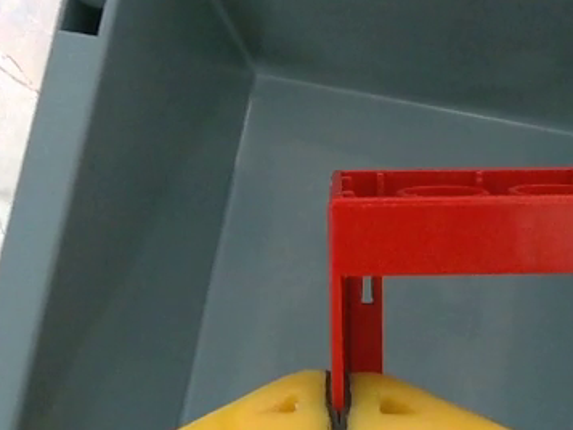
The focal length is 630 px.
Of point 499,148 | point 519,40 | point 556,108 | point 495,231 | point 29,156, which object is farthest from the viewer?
point 499,148

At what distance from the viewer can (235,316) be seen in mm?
215

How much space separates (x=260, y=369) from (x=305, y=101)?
91mm

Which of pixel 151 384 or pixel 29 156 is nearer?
pixel 29 156

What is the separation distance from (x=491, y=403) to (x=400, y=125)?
0.096 meters

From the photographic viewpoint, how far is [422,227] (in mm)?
69

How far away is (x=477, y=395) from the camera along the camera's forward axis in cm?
20.5

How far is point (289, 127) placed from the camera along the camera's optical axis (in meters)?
0.215

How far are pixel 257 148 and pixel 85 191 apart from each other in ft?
0.360

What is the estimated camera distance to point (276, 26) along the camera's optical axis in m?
0.164

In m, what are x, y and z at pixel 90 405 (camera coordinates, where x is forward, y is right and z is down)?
(0.135, -0.040, 0.039)

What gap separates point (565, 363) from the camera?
202 millimetres

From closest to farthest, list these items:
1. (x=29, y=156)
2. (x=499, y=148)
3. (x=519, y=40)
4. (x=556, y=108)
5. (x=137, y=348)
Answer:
(x=29, y=156) → (x=519, y=40) → (x=137, y=348) → (x=556, y=108) → (x=499, y=148)

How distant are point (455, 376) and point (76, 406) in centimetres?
12.5

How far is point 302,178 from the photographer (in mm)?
214

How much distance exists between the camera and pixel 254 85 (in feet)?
0.706

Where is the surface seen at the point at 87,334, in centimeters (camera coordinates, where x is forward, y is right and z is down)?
(12.4, -3.8, 2.2)

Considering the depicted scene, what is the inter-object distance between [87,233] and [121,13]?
0.127 ft

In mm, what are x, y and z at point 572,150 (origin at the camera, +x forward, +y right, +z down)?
(204, 96, -22)

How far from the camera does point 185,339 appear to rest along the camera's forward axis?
20.0cm

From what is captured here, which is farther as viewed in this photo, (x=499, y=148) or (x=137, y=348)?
(x=499, y=148)

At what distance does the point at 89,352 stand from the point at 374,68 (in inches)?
4.29

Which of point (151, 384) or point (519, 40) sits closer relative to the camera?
point (519, 40)
